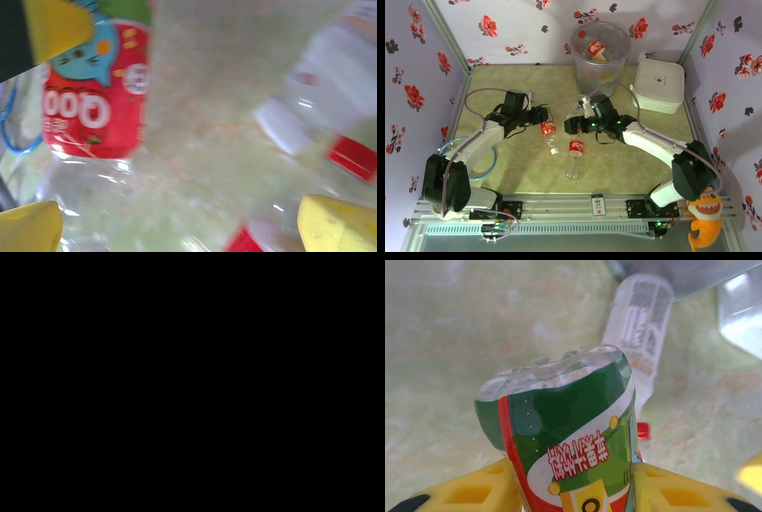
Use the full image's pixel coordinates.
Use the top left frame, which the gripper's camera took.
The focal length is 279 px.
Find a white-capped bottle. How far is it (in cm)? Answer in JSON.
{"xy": [343, 73], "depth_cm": 15.6}
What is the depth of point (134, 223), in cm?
28.9
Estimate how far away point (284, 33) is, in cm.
24.8
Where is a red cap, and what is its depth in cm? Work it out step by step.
Position in the image: (354, 158)
Edge pixels: (347, 169), (362, 144)
Size in pixels = sqrt((362 - 347)**2 + (169 - 144)**2) = 29 px
Physical size ~ 1.7 cm
Depth = focal length * physical size / size in pixels = 279 * 1.7 / 29 = 16.4 cm
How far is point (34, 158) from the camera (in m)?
0.42
